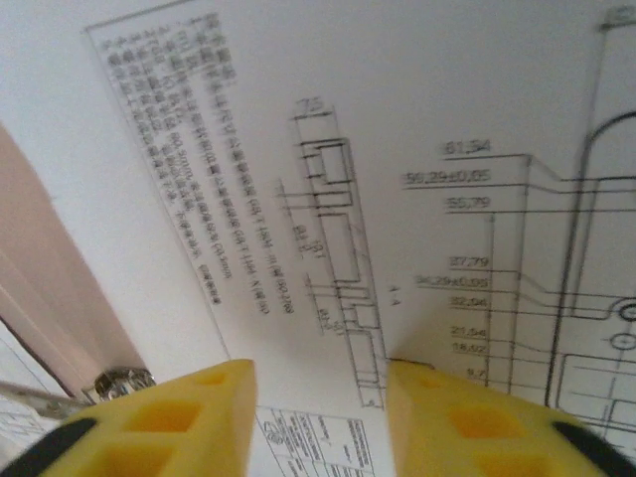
1. Suppose two copies of the metal clip @ (120, 383) slid sideways at the same speed in opposite directions. Which way, left or right, is the one that exits the photo last going?
Right
2. Moving sideways at a steady speed, the folder @ (35, 257) would exit the picture slowest by heading which way, right or left?
Right
